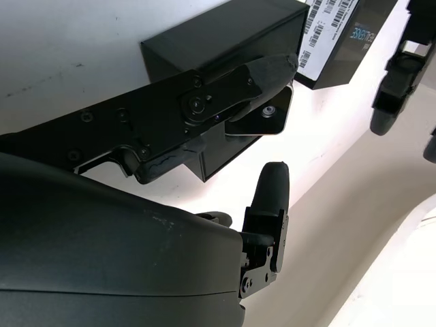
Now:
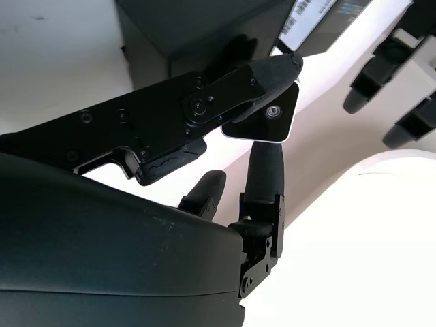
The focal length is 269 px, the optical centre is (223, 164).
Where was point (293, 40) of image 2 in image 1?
[312, 72]
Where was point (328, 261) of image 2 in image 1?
out of view
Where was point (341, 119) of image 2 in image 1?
[385, 164]
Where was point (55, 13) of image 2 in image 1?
[91, 58]
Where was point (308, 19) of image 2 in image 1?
[323, 48]
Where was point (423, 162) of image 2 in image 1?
out of view
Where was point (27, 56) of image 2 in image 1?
[69, 100]
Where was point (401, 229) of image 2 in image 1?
out of view
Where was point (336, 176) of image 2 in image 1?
[396, 224]
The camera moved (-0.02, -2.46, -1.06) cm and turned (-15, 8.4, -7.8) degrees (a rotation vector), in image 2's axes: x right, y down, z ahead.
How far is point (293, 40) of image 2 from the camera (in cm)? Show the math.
In image 1: (312, 72)
Lens distortion: small
With the camera's turn undone = (312, 72) rotated by (15, -8.4, 7.8) degrees = (296, 2)
Shift in y = 2 − 40 = -38 px
Pixels from centre = 2 − 164 = -162 px
Depth = (focal length × move down − pixels from centre × move ahead) / shift = (269 × (-2.46) − (-162) × (-1.06)) / (-38) = (-661.74 − 171.72) / (-38) = -833.46 / (-38) = 21.9 cm
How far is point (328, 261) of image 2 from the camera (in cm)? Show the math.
In image 1: out of view, so can't triangulate
Estimated depth ≈ 102.4 cm
